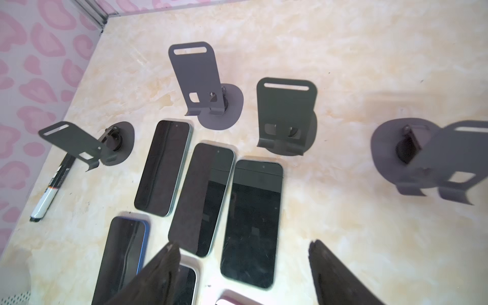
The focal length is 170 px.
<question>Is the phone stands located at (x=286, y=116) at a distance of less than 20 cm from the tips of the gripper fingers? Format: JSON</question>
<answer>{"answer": true}</answer>
